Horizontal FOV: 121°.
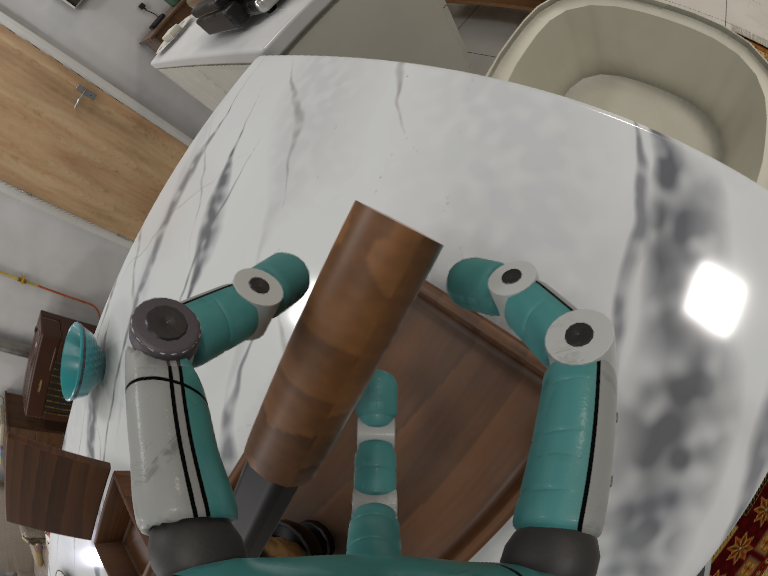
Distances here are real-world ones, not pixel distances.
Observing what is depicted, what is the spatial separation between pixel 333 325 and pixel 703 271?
20.8cm

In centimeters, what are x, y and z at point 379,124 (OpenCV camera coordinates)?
(-0.4, -14.2, 29.3)

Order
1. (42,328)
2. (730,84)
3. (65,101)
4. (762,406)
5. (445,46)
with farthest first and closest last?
(42,328)
(65,101)
(445,46)
(730,84)
(762,406)

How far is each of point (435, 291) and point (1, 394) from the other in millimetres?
3522

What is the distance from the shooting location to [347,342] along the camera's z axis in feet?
0.285

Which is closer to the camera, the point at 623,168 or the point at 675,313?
the point at 675,313

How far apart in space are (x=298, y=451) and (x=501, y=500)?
0.121 m

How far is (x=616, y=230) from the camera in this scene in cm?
18.4

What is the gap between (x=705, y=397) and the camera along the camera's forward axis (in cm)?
13.5

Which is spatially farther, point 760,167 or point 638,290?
point 760,167

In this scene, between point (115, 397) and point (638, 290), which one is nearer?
point (638, 290)

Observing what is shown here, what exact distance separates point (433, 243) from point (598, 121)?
21.1cm

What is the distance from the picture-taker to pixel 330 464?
21.0cm

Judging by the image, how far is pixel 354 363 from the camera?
3.50 inches

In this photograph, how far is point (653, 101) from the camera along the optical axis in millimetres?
381

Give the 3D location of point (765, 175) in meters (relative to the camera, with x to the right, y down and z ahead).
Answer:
(0.366, -0.108, 0.197)

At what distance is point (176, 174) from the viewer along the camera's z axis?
1.506ft

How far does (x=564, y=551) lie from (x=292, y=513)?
228 millimetres

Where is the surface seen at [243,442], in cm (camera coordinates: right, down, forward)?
(-11.5, 12.6, 26.3)

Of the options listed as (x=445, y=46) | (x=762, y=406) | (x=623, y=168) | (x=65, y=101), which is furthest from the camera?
(x=65, y=101)

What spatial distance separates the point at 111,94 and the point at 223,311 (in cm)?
251.1

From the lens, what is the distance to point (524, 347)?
16.2cm

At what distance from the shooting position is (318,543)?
177mm
